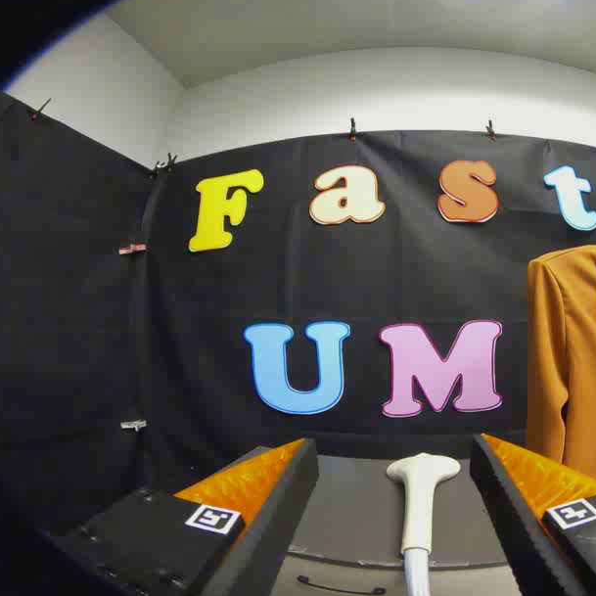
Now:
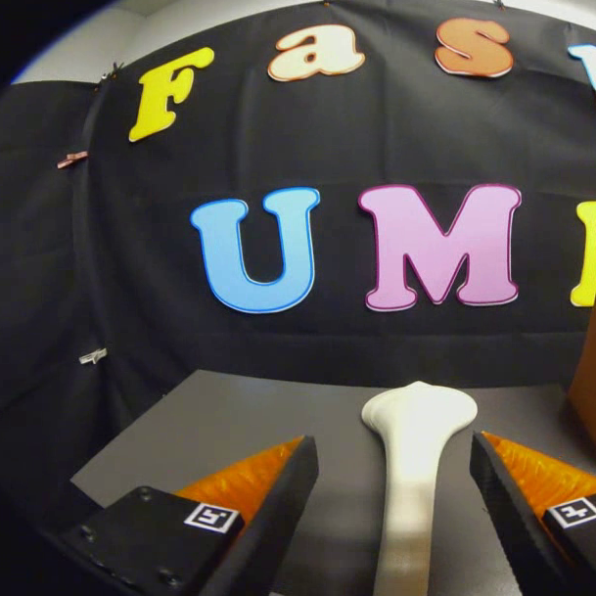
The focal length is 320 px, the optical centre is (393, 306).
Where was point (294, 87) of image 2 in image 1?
[330, 230]
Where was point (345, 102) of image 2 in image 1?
[370, 247]
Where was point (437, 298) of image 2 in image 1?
[438, 407]
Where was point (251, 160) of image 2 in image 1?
[296, 294]
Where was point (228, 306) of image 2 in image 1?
[271, 407]
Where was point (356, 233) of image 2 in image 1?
[377, 360]
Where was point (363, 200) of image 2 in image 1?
[382, 334]
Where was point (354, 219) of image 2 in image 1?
[376, 349]
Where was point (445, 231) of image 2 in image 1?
[444, 358]
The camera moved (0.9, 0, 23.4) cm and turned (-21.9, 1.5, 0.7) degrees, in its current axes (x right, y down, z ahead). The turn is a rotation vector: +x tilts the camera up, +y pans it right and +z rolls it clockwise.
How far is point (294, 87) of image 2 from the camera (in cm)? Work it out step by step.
Same point in image 1: (330, 230)
Lens distortion: too large to triangulate
Depth by eye ≈ 55.3 cm
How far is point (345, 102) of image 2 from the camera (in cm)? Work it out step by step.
Same point in image 1: (370, 247)
Lens distortion: too large to triangulate
Depth by eye ≈ 57.8 cm
